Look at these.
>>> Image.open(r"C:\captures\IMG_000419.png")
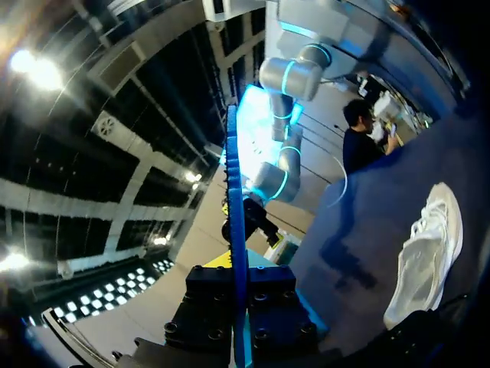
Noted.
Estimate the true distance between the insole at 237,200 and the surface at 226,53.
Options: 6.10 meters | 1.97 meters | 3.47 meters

6.10 meters

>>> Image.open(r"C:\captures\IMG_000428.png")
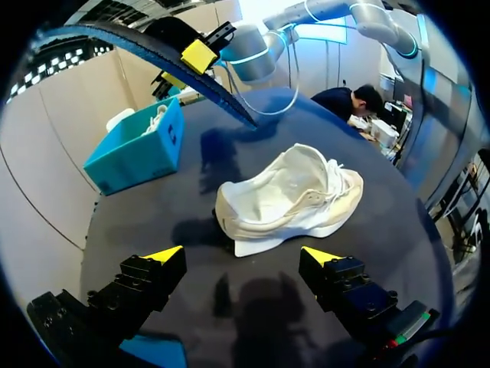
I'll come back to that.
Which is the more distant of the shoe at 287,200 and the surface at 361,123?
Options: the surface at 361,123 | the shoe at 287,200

the surface at 361,123

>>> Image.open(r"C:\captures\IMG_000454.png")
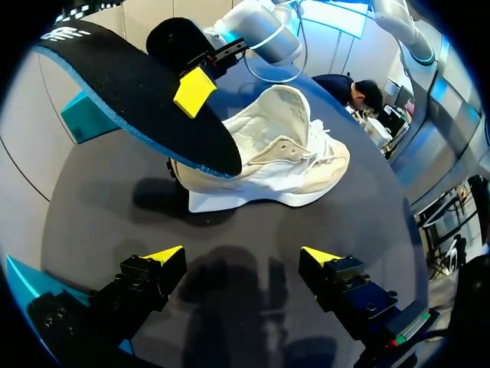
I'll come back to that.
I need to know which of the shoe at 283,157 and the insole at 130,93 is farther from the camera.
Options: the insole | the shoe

the shoe

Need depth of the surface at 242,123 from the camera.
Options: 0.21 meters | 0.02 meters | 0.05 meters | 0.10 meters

0.21 meters

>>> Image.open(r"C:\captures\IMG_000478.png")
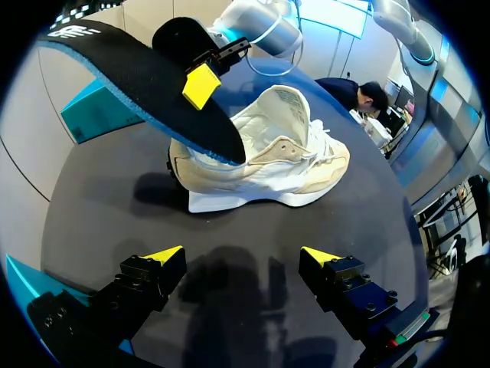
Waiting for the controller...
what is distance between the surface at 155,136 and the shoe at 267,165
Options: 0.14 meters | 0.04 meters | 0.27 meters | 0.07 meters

0.27 meters

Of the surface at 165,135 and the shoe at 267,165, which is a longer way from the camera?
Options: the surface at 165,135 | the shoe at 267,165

the surface at 165,135

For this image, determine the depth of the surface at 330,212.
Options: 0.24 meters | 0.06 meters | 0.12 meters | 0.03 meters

0.24 meters

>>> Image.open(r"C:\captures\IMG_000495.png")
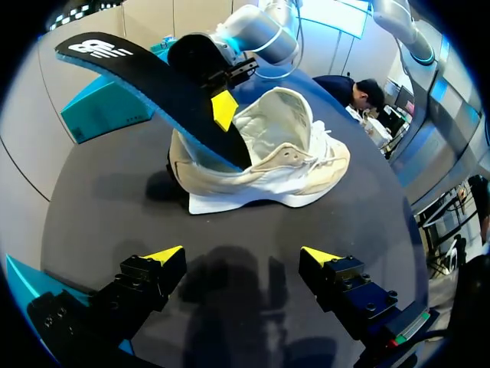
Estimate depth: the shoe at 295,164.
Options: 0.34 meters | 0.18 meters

0.18 meters

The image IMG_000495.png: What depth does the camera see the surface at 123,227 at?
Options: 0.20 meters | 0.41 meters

0.20 meters

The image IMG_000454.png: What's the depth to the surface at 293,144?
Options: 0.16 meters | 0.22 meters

0.16 meters

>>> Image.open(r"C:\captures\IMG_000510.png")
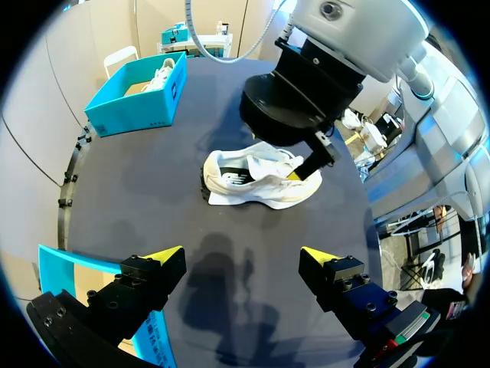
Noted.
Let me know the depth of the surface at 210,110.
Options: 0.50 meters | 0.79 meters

0.50 meters

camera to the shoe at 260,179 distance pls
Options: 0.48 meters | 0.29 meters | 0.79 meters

0.29 meters

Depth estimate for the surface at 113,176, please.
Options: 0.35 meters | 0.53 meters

0.35 meters

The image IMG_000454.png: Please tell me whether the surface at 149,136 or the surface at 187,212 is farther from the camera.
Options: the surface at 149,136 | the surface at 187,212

the surface at 187,212

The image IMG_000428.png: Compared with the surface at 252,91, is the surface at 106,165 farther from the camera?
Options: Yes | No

No

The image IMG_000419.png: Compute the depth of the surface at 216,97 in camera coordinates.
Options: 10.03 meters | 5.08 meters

5.08 meters

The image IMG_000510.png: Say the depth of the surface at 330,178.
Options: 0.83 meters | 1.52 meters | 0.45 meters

0.45 meters

